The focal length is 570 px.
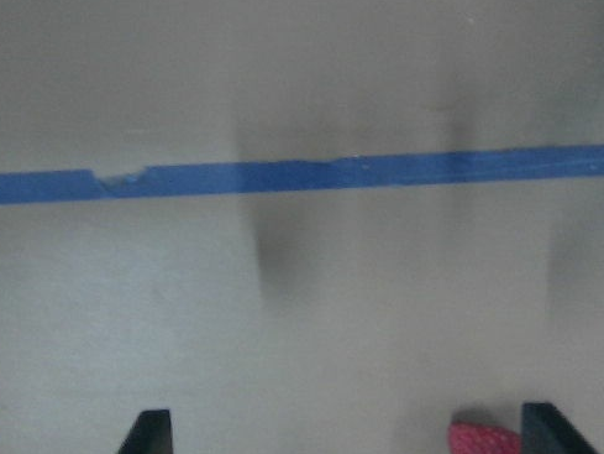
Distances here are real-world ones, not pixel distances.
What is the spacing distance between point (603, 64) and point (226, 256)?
0.13 metres

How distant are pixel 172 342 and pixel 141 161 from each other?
0.202 feet

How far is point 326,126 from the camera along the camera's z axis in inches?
6.79

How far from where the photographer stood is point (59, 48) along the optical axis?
0.543 feet

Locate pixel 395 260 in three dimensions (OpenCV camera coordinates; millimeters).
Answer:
(30, 11, 185)

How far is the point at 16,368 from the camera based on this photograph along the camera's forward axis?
0.643ft

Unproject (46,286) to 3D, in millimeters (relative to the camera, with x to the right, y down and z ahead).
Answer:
(-84, 19, 187)

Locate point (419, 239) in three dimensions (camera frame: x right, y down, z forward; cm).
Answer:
(3.7, 0.4, 18.3)

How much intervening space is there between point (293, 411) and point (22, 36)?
14.7 cm

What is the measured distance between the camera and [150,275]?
0.19m

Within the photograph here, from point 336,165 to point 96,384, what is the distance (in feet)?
0.36

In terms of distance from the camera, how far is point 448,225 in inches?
7.16

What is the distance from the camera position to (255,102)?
17.0 cm

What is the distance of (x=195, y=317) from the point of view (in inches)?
7.51

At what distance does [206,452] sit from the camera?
0.21m

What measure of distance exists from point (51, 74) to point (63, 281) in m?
0.07

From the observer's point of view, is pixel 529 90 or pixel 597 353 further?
pixel 597 353

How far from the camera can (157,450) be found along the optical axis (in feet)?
0.43

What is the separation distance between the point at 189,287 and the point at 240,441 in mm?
60

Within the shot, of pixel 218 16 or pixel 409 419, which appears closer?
pixel 218 16
